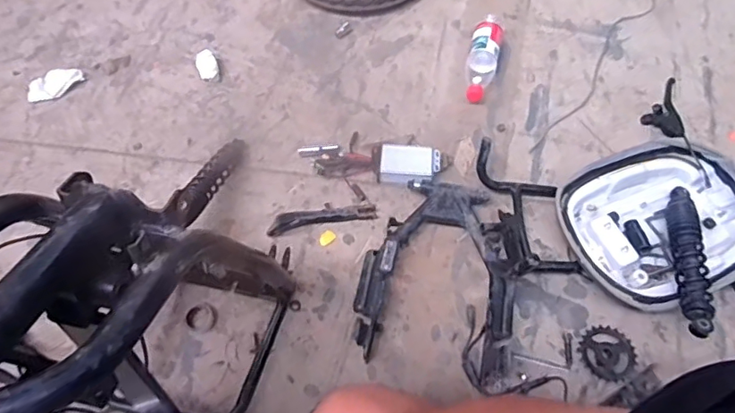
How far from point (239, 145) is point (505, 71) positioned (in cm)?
59.8

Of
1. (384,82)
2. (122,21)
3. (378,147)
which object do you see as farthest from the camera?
(122,21)

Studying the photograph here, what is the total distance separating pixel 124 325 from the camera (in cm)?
41.4

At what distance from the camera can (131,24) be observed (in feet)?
4.16

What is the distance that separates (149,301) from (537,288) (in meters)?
0.67

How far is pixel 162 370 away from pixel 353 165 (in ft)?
1.61

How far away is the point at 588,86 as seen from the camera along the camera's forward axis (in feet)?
3.71

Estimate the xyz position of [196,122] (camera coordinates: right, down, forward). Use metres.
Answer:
(-0.361, -0.177, 1.112)

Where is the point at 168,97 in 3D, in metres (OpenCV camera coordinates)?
(-0.432, -0.236, 1.141)

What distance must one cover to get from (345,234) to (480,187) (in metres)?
0.28

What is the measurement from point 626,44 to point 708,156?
0.36m

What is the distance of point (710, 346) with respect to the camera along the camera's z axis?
84.0 cm

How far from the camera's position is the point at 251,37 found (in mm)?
1224

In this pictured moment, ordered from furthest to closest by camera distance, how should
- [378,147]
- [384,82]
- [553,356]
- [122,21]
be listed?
[122,21] → [384,82] → [378,147] → [553,356]

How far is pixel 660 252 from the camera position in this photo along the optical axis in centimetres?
89.3

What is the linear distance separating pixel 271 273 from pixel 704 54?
1092 mm

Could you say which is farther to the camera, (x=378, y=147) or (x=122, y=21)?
(x=122, y=21)

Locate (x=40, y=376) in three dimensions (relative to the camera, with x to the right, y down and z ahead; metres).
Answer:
(-0.232, 0.120, 0.380)

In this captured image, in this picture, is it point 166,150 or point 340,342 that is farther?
point 166,150

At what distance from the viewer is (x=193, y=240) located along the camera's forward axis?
50.8 centimetres

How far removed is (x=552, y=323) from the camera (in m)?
0.87

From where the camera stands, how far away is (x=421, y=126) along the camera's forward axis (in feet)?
3.57

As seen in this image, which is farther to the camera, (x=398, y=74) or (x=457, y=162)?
(x=398, y=74)
